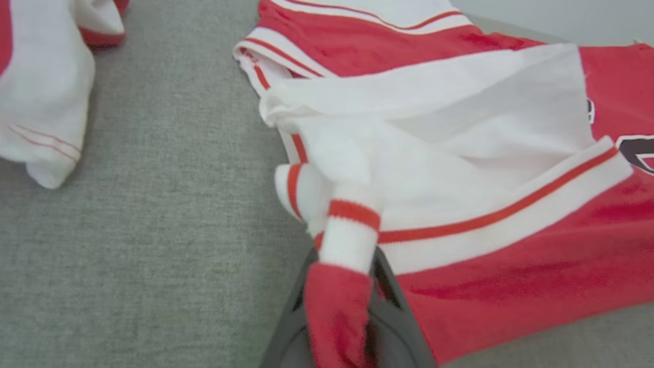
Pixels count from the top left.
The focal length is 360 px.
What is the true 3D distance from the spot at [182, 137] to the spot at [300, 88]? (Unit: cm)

about 5.2 centimetres

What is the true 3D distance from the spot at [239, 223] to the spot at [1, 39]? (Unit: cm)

about 9.8 centimetres

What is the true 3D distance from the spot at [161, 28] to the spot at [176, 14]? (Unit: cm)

about 1.7 centimetres

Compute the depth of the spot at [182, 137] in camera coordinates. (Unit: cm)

about 14.9 centimetres

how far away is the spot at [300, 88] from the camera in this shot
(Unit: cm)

about 15.7 centimetres

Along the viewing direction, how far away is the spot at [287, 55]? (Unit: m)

about 0.184 metres

